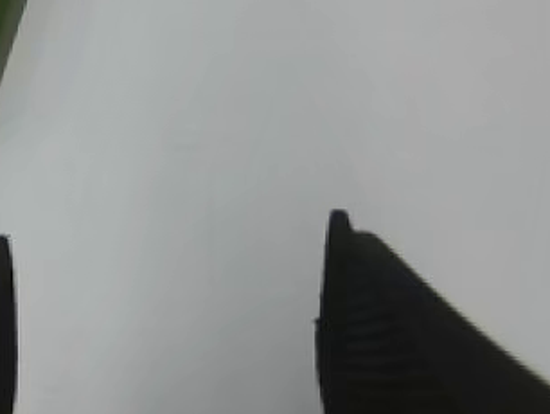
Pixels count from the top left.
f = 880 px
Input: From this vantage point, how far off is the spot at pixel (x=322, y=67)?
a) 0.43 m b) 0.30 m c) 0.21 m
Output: a
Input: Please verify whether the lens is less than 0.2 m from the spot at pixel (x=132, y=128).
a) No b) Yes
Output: a
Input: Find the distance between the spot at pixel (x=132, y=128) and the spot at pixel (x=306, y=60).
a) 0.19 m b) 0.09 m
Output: b
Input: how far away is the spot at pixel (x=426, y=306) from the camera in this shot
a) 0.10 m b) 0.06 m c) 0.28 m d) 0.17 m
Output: a
